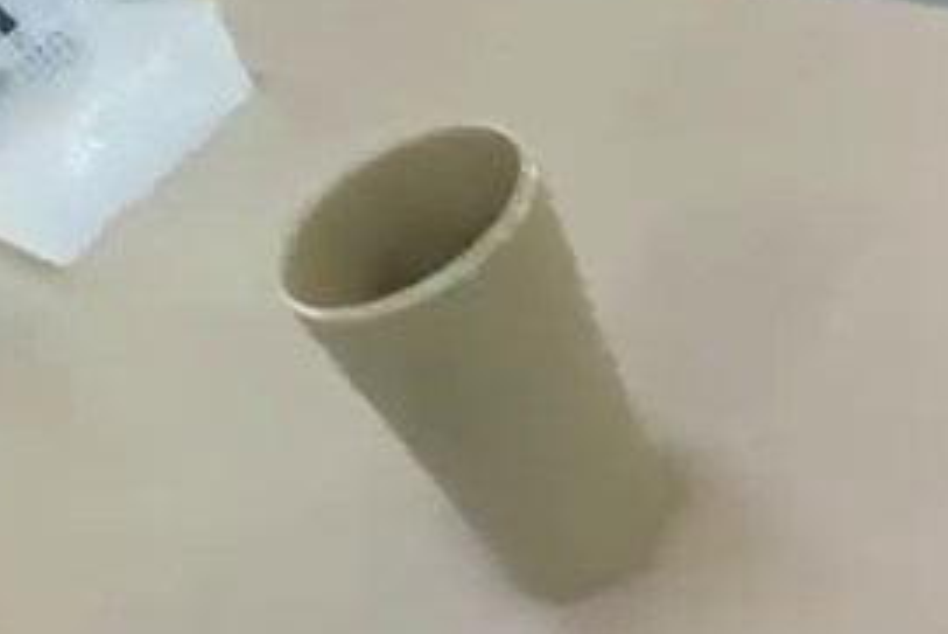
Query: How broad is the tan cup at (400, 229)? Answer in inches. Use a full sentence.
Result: To grasp the tan cup at (400, 229), the gripper must open about 2.8 inches.
